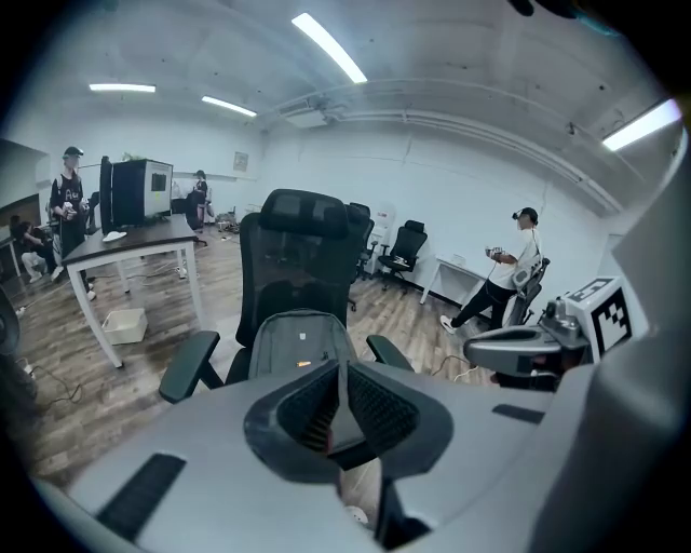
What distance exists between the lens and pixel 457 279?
2431mm

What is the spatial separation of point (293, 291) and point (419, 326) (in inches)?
65.00

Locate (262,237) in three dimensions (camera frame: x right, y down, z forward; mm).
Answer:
(-321, -165, 596)

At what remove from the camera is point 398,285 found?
280.3 cm

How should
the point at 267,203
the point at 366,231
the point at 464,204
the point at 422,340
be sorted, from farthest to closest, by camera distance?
the point at 464,204 → the point at 366,231 → the point at 422,340 → the point at 267,203

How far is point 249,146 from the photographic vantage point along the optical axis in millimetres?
3653

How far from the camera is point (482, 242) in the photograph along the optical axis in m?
2.085

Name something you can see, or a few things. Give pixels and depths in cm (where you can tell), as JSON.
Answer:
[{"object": "backpack", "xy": [300, 340], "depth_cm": 51.8}, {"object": "desk", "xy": [133, 239]}]

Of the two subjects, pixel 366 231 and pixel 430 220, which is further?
pixel 430 220

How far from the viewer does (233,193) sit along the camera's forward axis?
4.021 meters

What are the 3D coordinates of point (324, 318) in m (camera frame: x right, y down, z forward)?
(-0.071, 0.145, 0.585)

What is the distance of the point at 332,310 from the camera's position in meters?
0.696

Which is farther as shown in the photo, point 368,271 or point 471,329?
point 368,271

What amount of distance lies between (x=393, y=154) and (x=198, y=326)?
3.678 m

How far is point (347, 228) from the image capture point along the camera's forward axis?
2.136 ft

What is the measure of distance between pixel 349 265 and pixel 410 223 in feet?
7.688

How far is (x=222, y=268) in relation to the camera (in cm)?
197.7

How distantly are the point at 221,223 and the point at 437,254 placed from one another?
17.210 ft
